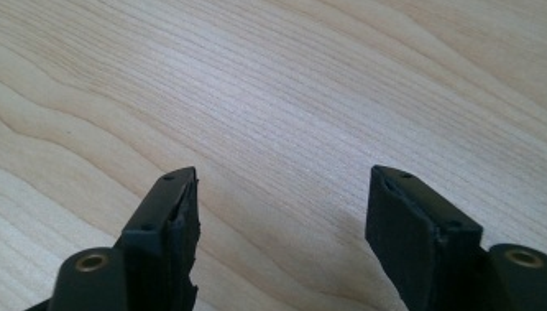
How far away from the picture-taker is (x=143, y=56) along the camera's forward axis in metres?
0.152

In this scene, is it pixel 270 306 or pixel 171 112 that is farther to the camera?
pixel 171 112

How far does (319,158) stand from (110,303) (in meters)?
0.091

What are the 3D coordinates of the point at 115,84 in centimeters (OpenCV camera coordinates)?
(-6.7, -3.0, 14.8)

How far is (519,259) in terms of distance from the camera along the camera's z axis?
6.7cm

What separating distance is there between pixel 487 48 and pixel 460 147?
0.045 meters

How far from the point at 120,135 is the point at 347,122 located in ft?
0.291

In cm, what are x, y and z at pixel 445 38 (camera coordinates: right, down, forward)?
(6.9, -4.7, 14.8)

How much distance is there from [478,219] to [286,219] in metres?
0.064

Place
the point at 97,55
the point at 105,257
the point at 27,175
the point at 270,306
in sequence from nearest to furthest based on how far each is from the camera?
the point at 105,257 → the point at 270,306 → the point at 27,175 → the point at 97,55

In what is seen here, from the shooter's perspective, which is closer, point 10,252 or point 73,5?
point 10,252

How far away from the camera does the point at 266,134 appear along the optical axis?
13.6cm

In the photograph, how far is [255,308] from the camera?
0.371 ft

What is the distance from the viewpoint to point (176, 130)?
138 mm

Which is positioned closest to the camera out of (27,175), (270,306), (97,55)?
(270,306)

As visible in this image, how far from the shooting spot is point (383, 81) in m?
0.142

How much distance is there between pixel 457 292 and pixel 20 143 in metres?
0.159

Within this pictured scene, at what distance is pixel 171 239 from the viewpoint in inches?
2.80

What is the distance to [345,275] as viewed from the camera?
0.116 metres

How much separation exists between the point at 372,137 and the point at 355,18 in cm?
5.5

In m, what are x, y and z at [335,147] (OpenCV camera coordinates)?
(0.023, -0.003, 0.133)

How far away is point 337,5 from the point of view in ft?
0.517

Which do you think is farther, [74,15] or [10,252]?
[74,15]
